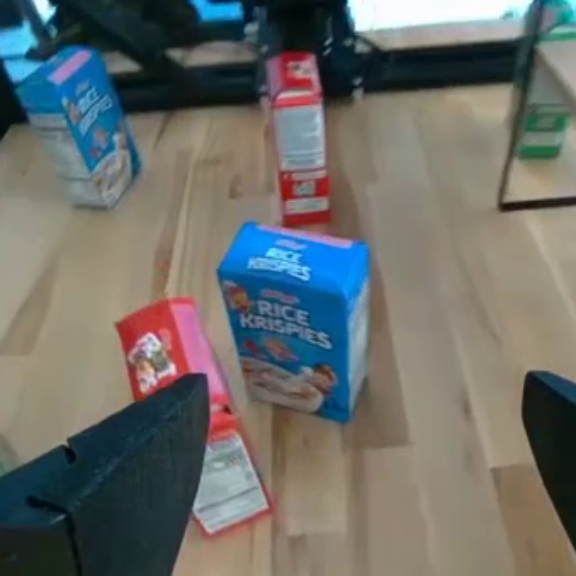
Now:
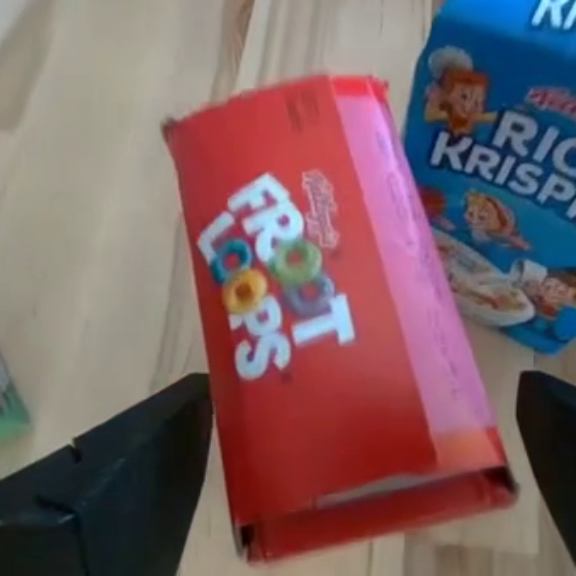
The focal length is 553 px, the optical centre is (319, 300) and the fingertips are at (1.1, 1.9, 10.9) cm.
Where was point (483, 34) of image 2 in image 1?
[233, 274]
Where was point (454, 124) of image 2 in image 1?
[243, 308]
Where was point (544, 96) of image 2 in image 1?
[264, 292]
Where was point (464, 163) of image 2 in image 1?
[254, 324]
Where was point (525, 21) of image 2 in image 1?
[245, 268]
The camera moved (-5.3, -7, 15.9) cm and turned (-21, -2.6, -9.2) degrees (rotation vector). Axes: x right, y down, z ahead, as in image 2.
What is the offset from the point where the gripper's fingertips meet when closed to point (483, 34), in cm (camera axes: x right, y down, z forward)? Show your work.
Same point in image 1: (233, 274)
Lens distortion: small
With the camera's turn undone = (233, 274) rotated by (21, 2.6, 9.2) degrees = (275, 46)
Parallax in x = 275 − 483 = -208 px
Pixels from centre = 275 − 319 = -44 px
Depth = (focal length × move right − pixels from centre × move ahead) / parallax = (553 × (-5.3) − (-44) × 15.9) / (-208) = (-2930.9 − (-699.6)) / (-208) = -2231.3 / (-208) = 10.7 cm
Right of the camera = (x − centre x) × depth / focal length = (483 − 319) × 10.7 / 553 = 3.2 cm
Down from the camera = (y − centre y) × depth / focal length = (34 − 300) × 10.7 / 553 = -5.1 cm
Offset = (right, down, depth) − fingertips = (3.2, -5.1, 10.7) − (1.1, 1.9, 10.9) = (2.1, -7.0, -0.2) cm
Between the fingers? no
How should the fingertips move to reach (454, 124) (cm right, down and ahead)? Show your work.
Same point in image 1: (243, 308)
Lens distortion: small
With the camera's turn undone = (243, 308) rotated by (21, 2.6, 9.2) degrees = (281, 87)
Parallax in x = 281 − 454 = -173 px
Pixels from centre = 281 − 319 = -38 px
Depth = (focal length × move right − pixels from centre × move ahead) / parallax = (553 × (-5.3) − (-38) × 15.9) / (-173) = (-2930.9 − (-604.2)) / (-173) = -2326.7 / (-173) = 13.4 cm
Right of the camera = (x − centre x) × depth / focal length = (454 − 319) × 13.4 / 553 = 3.3 cm
Down from the camera = (y − centre y) × depth / focal length = (124 − 300) × 13.4 / 553 = -4.3 cm
Offset = (right, down, depth) − fingertips = (3.3, -4.3, 13.4) − (1.1, 1.9, 10.9) = (2.2, -6.2, 2.5) cm
Between the fingers? no
